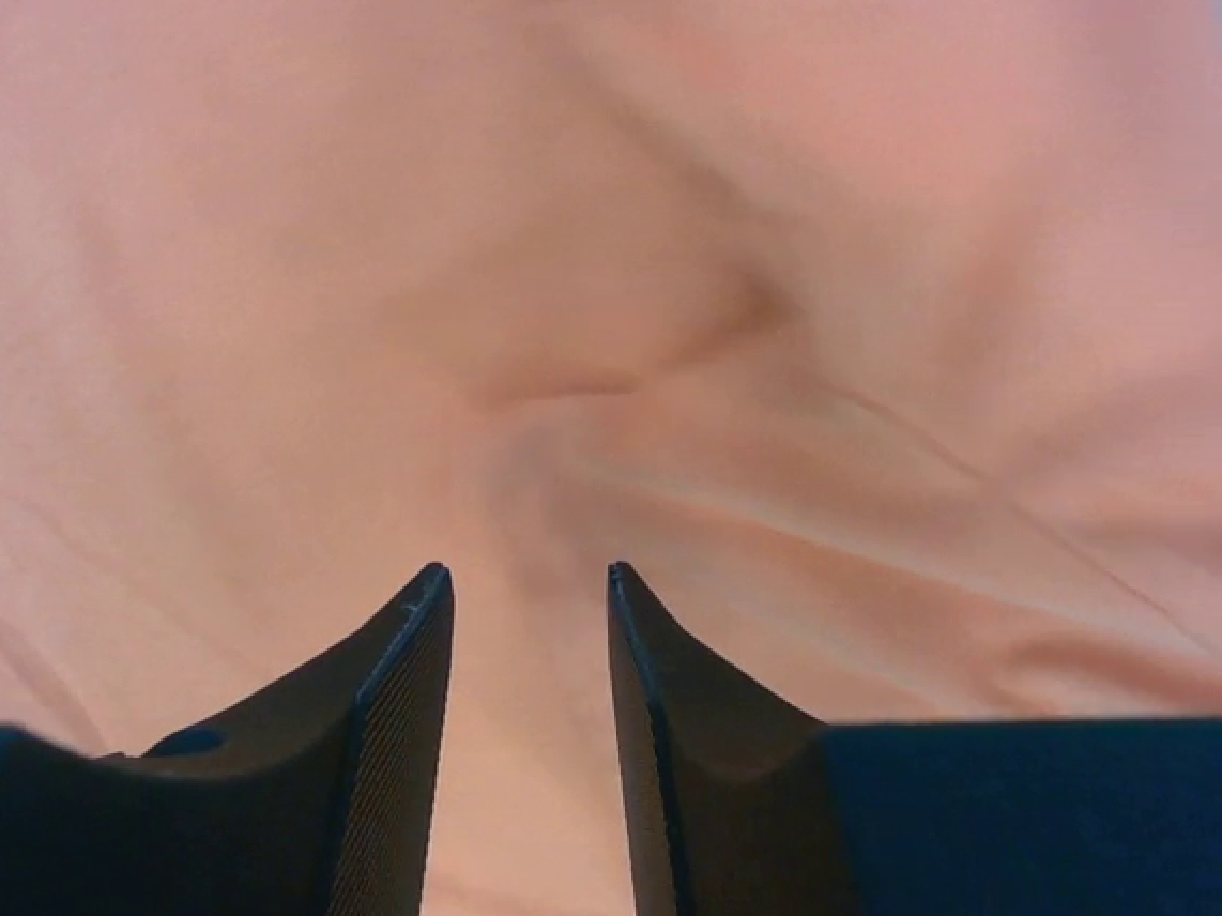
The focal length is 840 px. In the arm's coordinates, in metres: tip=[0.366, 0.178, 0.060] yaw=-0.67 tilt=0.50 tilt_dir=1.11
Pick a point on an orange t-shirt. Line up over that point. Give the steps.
Orange t-shirt: pixel (726, 275)
Spot straight below the gripper: (553, 489)
Error right in the picture ≈ 0.035 m
Error up in the picture ≈ 0.047 m
Picture right, in the arm's axes = (cos(yaw), sin(yaw)) = (cos(-0.67), sin(-0.67)) = (0.784, -0.621)
Picture up, in the arm's axes = (-sin(yaw), cos(yaw)) = (0.621, 0.784)
Move = error right × picture right + error up × picture up = 0.035 × (0.784, -0.621) + 0.047 × (0.621, 0.784) = (0.057, 0.015) m
Goal = tip + move = (0.366, 0.178) + (0.057, 0.015) = (0.423, 0.193) m
Distance to move = √(0.057² + 0.015²) = 0.059 m
Lined up before moving (within 0.02 m)? 0.059 ≥ 0.02, so no
